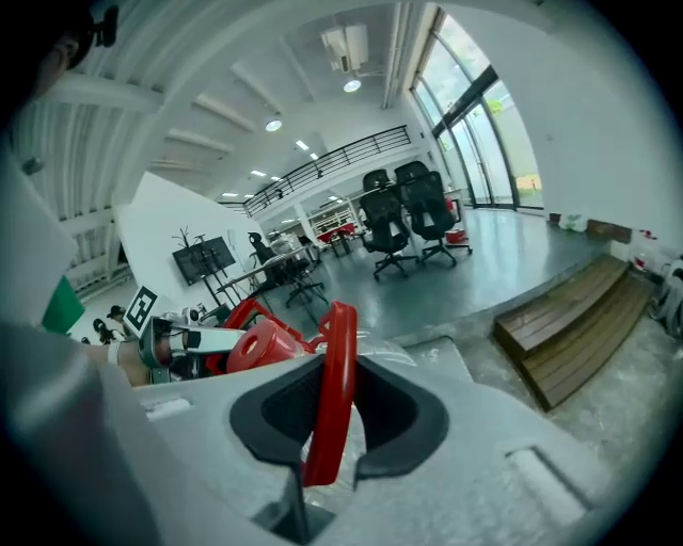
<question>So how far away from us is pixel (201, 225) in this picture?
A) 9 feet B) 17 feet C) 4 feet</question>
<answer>A</answer>
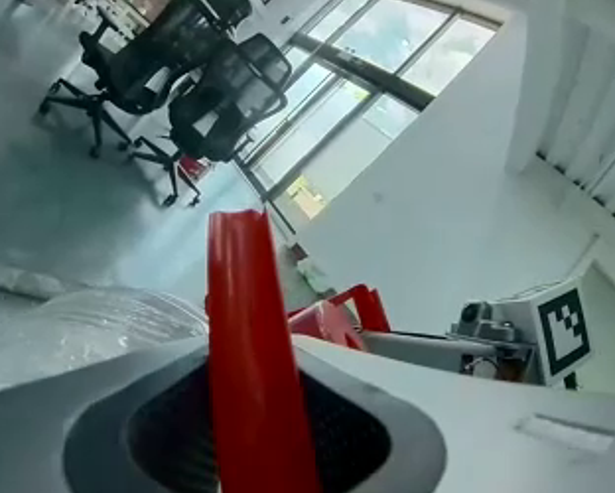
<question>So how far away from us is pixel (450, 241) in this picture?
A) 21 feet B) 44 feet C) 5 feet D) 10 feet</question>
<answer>D</answer>
